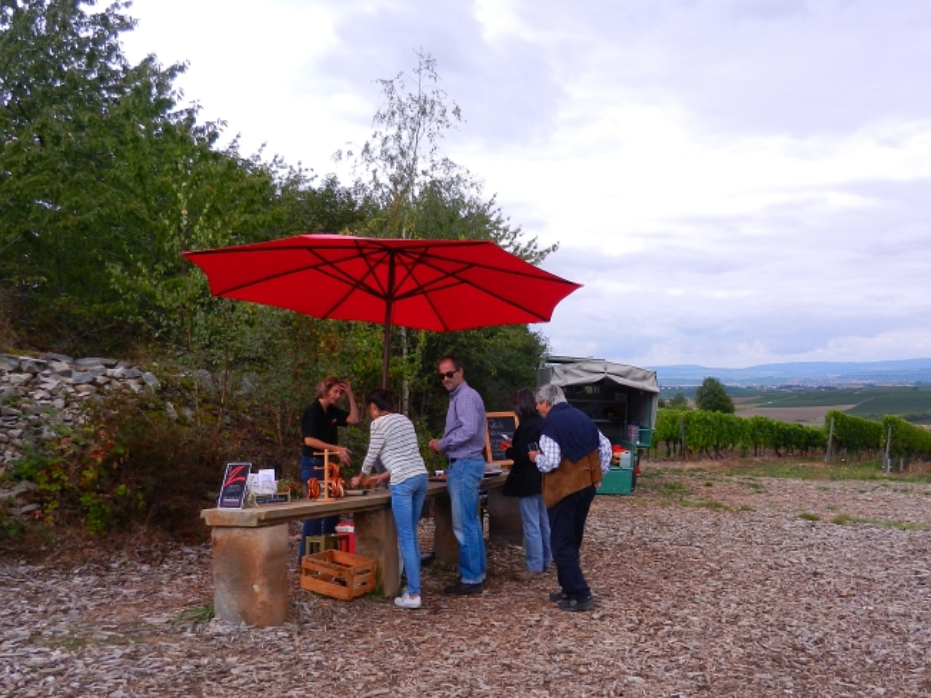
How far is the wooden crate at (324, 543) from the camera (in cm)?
665.6
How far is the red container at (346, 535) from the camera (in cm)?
691.0
